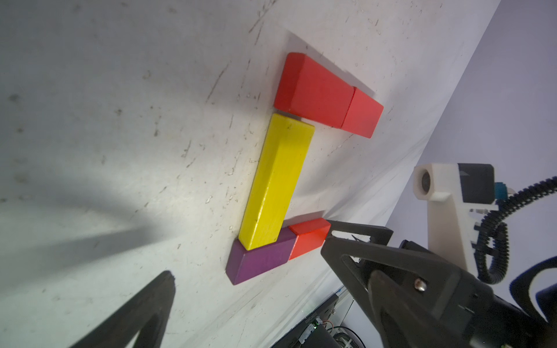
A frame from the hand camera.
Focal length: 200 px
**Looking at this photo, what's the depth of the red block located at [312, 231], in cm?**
19.2cm

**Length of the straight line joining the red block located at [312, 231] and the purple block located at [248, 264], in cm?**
7.4cm

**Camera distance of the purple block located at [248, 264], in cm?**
14.5cm

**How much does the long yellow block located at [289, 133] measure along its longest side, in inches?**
3.5in

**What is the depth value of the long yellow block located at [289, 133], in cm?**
11.6cm

